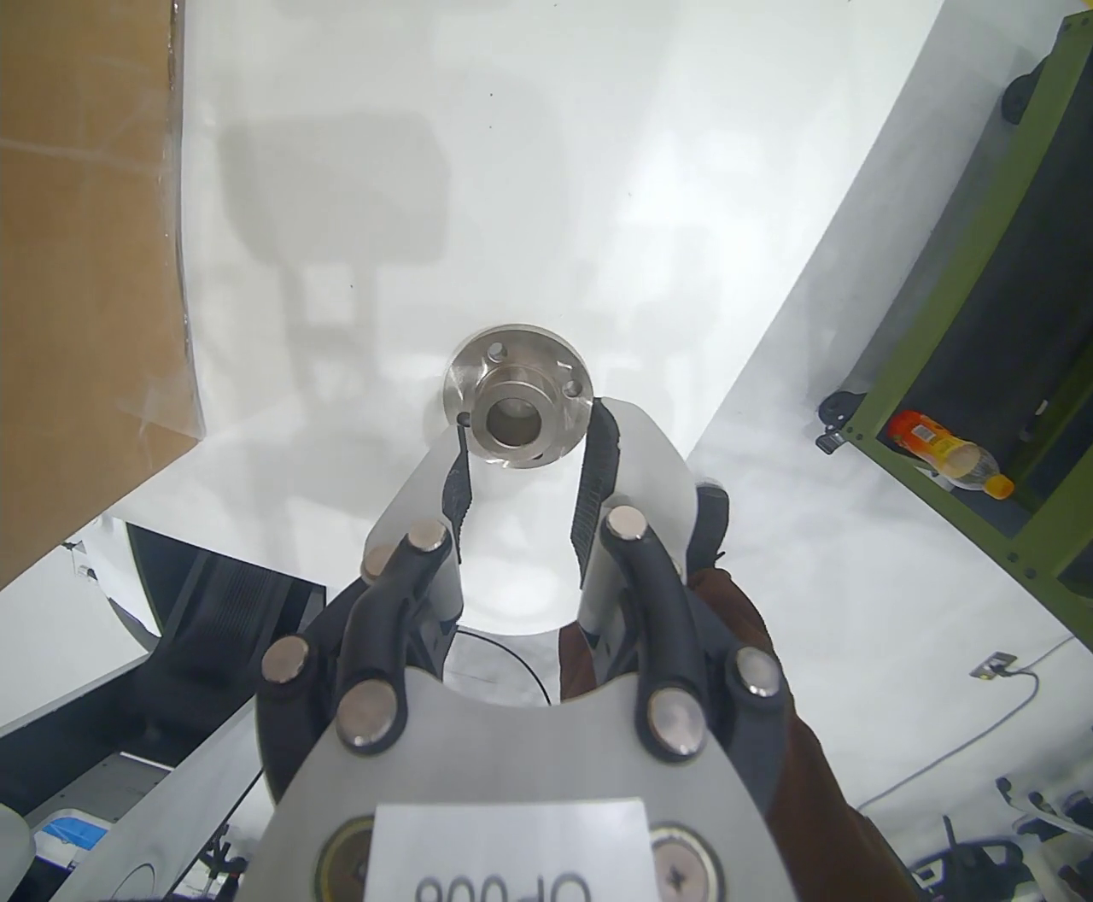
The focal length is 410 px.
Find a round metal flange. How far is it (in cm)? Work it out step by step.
Pixel: (522, 383)
Endpoints: (507, 465), (528, 325)
Apparent size = √((528 - 507)² + (465 - 325)²) = 142 px
Physical size ≈ 4.8 cm
Depth = focal length · physical size / apparent size = 410 · 4.8 / 142 = 13.9 cm
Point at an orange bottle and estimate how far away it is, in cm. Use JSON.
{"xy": [961, 461], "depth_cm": 55.2}
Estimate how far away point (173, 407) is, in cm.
15.5
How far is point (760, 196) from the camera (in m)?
0.118
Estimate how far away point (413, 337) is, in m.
0.148
